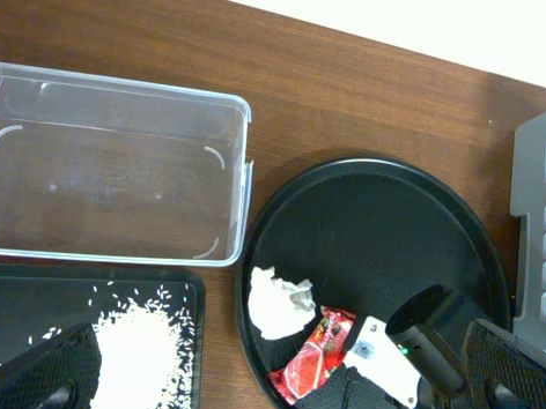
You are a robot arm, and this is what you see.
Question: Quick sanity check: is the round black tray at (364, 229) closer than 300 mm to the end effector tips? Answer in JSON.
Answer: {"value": false}

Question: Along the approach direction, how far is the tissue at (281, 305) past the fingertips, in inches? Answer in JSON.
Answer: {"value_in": 11.1}

